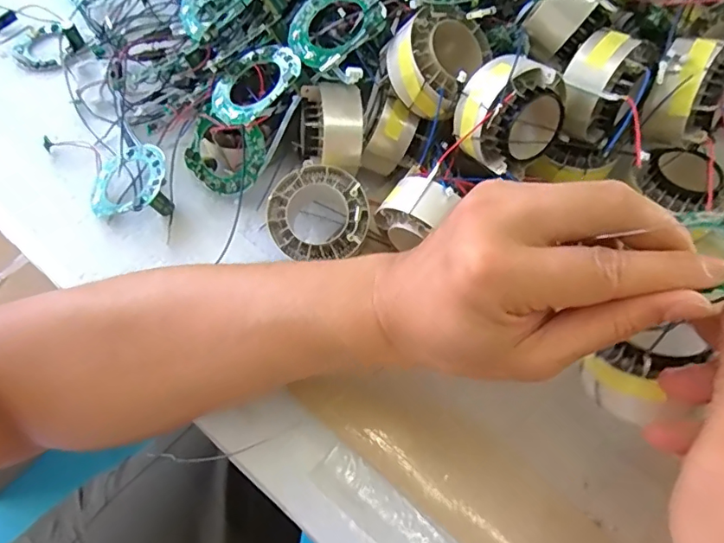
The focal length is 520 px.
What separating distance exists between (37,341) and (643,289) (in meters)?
0.29

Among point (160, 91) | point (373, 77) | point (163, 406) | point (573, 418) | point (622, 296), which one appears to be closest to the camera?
point (622, 296)

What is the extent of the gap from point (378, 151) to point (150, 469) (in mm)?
342

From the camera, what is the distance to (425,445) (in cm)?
29.8

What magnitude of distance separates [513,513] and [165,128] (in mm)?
367

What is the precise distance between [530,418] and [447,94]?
0.20m

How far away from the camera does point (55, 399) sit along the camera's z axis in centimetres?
27.2

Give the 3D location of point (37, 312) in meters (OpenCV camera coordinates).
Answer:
(-0.177, 0.022, 0.280)

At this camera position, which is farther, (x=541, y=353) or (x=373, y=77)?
(x=373, y=77)

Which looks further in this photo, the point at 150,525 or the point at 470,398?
the point at 150,525

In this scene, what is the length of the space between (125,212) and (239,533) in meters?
0.30

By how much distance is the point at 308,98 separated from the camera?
35.4 centimetres

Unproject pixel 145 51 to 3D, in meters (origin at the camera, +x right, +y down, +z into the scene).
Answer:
(-0.189, -0.192, 0.451)

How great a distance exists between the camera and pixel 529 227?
0.20 m

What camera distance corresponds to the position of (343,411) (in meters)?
0.30

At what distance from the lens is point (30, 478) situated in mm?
1029

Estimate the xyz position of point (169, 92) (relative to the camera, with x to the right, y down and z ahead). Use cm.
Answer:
(-15.7, -14.6, 42.1)

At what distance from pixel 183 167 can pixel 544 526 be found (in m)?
0.34

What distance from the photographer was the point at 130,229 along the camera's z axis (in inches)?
15.05

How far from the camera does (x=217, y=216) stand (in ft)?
1.28

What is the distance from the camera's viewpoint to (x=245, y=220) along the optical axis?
386mm

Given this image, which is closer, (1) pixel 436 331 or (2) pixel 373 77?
(1) pixel 436 331

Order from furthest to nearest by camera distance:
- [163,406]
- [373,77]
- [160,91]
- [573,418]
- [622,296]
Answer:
[160,91] → [373,77] → [573,418] → [163,406] → [622,296]
